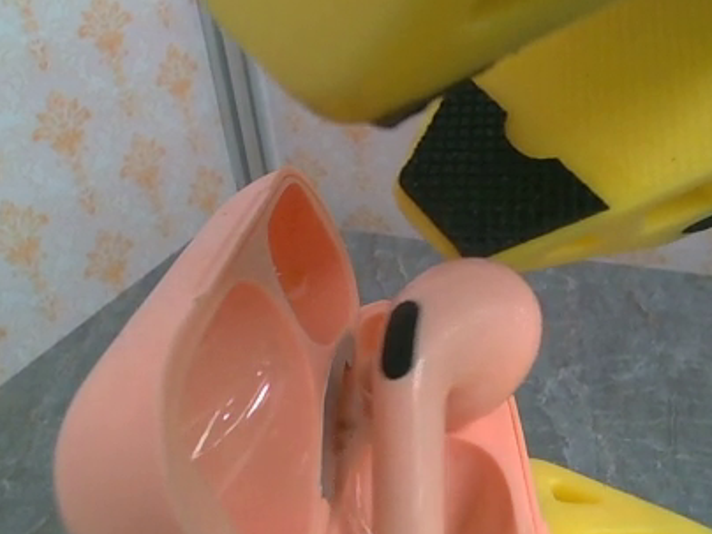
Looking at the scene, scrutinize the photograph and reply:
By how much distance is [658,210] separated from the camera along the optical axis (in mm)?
81

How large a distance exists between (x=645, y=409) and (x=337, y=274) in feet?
1.332

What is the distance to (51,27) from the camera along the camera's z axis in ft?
1.789

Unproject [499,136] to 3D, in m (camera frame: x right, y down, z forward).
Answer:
(0.016, -0.015, 0.076)

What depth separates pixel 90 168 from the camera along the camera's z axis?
0.600 meters

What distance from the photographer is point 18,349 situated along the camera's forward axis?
1.840 ft

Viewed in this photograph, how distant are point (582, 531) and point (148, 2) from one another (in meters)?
0.656

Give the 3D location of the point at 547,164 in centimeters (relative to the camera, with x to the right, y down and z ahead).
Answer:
(2.1, -1.1, 7.4)

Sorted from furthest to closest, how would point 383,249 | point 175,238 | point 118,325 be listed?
point 175,238 > point 383,249 > point 118,325

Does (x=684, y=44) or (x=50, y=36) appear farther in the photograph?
(x=50, y=36)

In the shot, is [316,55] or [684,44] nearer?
[316,55]

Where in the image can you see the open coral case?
(191, 434)

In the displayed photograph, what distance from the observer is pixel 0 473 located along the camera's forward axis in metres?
0.466

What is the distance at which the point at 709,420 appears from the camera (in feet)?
1.385

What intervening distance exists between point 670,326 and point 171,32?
513 millimetres

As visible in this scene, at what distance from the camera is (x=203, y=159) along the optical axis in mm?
728

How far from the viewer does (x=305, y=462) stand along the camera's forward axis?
0.062m
